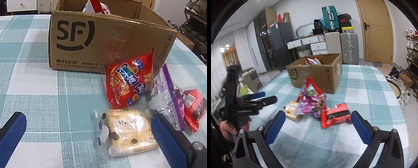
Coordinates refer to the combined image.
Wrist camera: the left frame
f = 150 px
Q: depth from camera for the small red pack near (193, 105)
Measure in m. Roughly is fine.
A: The distance between the lens and the small red pack near (193, 105) is 0.20 metres.
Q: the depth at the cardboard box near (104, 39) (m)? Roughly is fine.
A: The cardboard box near (104, 39) sits 0.21 metres from the camera.
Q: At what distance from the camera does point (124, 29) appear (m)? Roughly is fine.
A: The distance from the camera to point (124, 29) is 0.20 metres.
